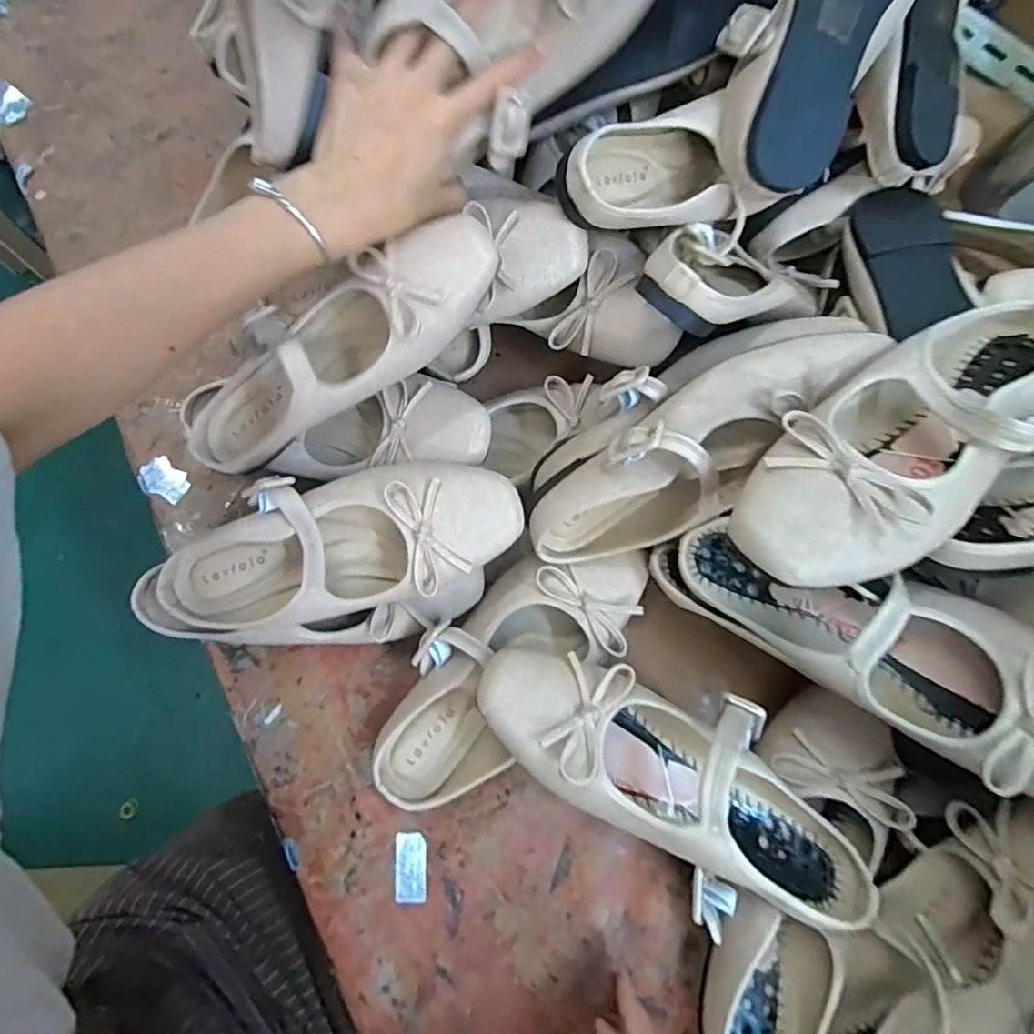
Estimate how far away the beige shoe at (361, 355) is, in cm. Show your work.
Edges: (212, 469), (487, 227)
Real span parallel to the image plane ≈ 24.0 cm
Span in pixels = √((487 - 212)² + (469 - 227)²) = 366 px
Focal length ≈ 580 px
Distance from the camera = focal length × real span / span in pixels = 580 × 24.0 / 366 = 38.0 cm
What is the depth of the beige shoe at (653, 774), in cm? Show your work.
Edges: (478, 685), (877, 889)
Real span parallel to the image plane ≈ 27.0 cm
Span in pixels = √((877 - 478)² + (889 - 685)²) = 448 px
Distance from the camera = focal length × real span / span in pixels = 580 × 27.0 / 448 = 35.0 cm
